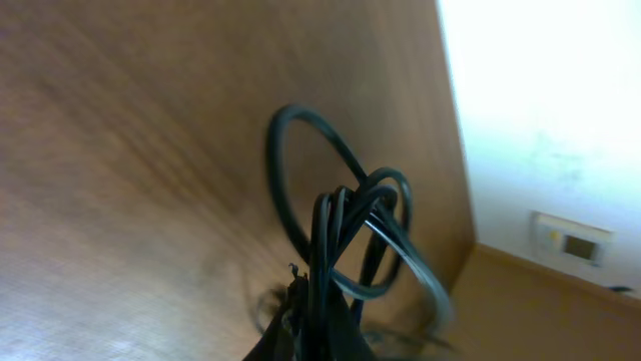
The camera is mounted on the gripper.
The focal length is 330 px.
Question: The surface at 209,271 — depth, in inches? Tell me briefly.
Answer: The surface at 209,271 is at a depth of 11.5 inches.

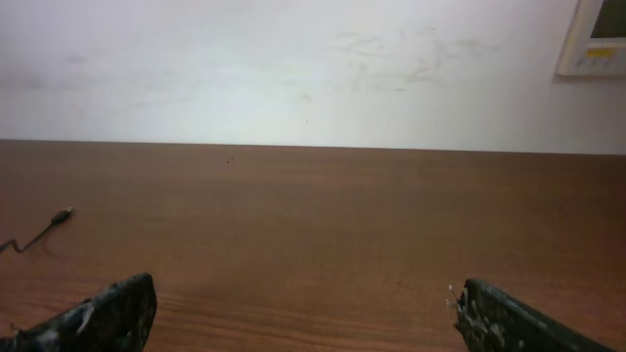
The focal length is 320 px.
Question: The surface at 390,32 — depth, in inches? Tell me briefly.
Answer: The surface at 390,32 is at a depth of 20.7 inches.

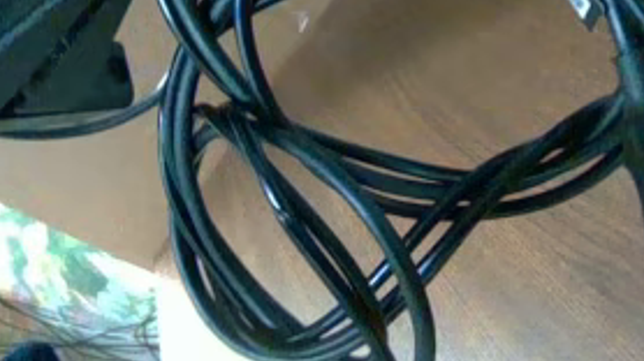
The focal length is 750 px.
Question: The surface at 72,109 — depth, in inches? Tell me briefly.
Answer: The surface at 72,109 is at a depth of 7.6 inches.

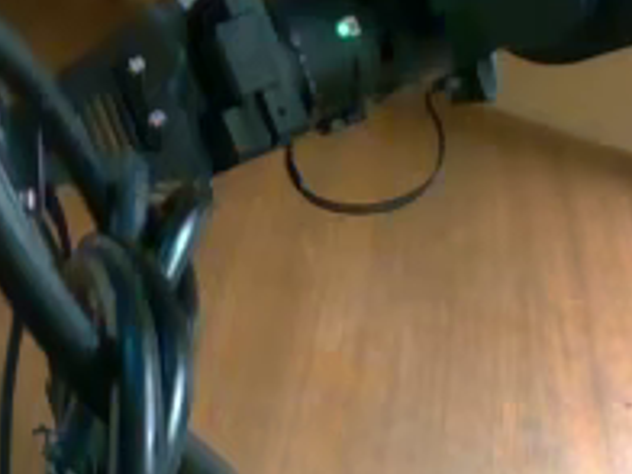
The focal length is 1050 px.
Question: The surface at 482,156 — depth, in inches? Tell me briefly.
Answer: The surface at 482,156 is at a depth of 32.2 inches.

